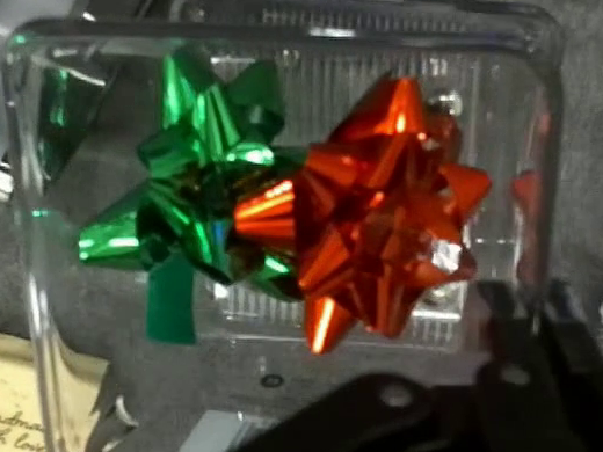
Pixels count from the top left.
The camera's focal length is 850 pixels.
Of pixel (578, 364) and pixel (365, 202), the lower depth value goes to pixel (578, 364).
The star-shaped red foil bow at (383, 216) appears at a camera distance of 17.1 cm.
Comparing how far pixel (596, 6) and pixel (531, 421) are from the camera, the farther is pixel (596, 6).
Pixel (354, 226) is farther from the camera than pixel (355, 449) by 6.5 cm.
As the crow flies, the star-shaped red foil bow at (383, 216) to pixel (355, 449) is 7.2 cm.
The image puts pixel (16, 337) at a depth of 32.1 cm.
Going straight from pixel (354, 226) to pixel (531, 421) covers 7.0 cm.
